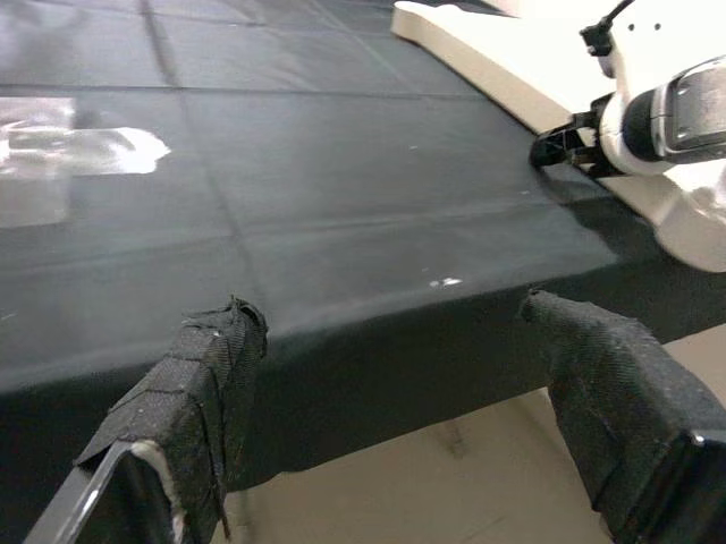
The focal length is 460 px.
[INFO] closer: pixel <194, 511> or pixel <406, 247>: pixel <194, 511>
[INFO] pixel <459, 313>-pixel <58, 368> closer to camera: pixel <58, 368>
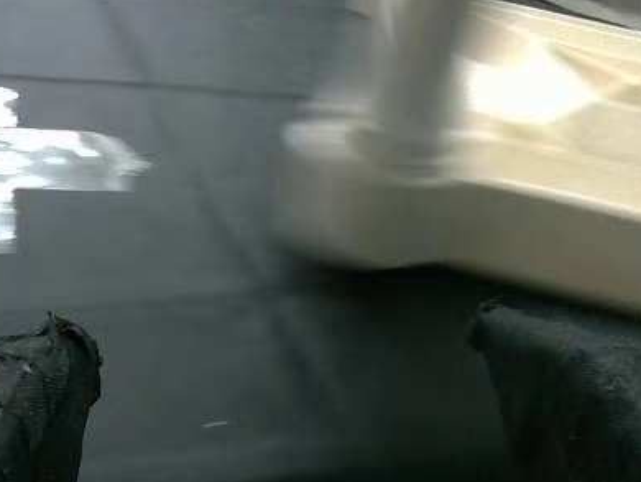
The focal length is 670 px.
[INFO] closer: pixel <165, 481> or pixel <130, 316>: pixel <165, 481>
